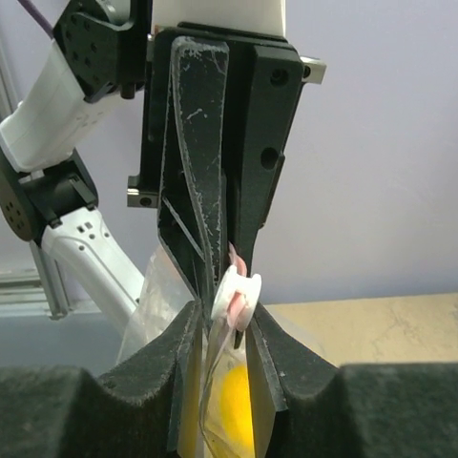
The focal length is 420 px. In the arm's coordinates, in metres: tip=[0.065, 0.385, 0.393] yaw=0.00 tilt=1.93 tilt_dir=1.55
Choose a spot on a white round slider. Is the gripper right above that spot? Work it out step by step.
White round slider: at (237, 298)
Where the gripper would land: below the image
Offset right in the image ≈ 0.005 m
Offset up in the image ≈ -0.026 m (measured parallel to the ground, though from here the point appears above the landing spot)
Image right, in the arm's axes = (cos(yaw), sin(yaw)) = (cos(0.00), sin(0.00)) = (1.000, 0.000)
Image up, in the arm's axes = (-sin(yaw), cos(yaw)) = (0.000, 1.000)
Move = offset right × image right + offset up × image up = 0.005 × (1.000, 0.000) + (-0.026) × (0.000, 1.000) = (0.005, -0.026) m
Goal = tip + move = (0.065, 0.385) + (0.005, -0.026) = (0.070, 0.359) m
Distance to move = √(0.005² + (-0.026)²) = 0.026 m
Lined up (within 0.02 m)? 0.026 ≥ 0.02, so no
